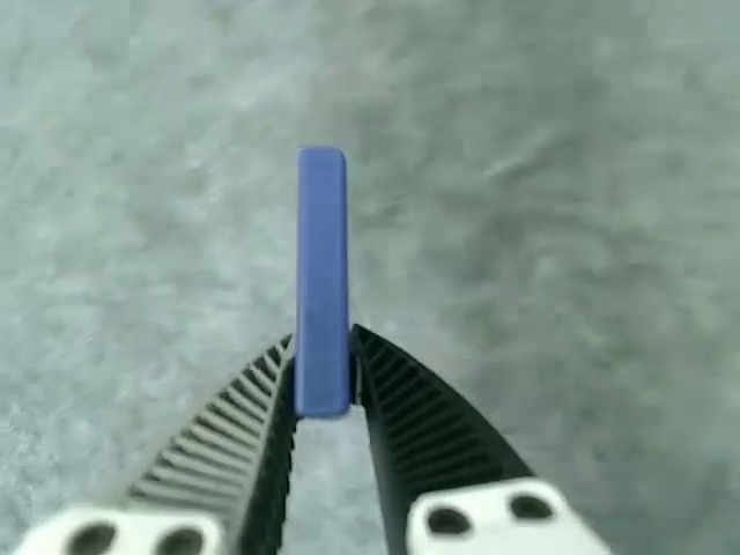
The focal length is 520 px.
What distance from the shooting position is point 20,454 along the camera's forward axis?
168mm

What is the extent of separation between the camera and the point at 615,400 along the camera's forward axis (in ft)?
0.52

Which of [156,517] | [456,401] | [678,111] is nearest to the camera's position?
[156,517]

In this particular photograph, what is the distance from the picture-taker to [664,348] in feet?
0.50

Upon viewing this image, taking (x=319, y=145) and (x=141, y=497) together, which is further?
(x=319, y=145)

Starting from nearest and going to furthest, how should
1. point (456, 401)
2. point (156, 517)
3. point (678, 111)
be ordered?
point (156, 517) < point (456, 401) < point (678, 111)

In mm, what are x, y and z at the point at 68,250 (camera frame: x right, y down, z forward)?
(-84, -6, 153)

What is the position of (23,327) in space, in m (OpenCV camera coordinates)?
(-0.100, 0.017, 0.159)

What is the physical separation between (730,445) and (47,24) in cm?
23.4

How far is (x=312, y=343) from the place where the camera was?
105 mm

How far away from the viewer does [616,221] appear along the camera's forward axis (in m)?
0.14

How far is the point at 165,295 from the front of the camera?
0.15 meters

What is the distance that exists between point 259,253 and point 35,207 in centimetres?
6.6

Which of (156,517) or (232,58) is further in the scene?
(232,58)

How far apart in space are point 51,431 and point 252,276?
0.273 ft

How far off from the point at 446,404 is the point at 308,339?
0.03 meters

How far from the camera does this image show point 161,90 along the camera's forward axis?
5.66 inches

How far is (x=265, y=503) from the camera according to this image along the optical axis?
8.3 centimetres

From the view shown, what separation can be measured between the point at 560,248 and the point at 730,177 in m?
0.05

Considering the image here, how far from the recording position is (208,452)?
8.6 cm

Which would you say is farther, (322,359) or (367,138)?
(367,138)

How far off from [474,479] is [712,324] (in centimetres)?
10.9

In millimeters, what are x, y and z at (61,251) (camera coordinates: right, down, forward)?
(-86, -6, 153)
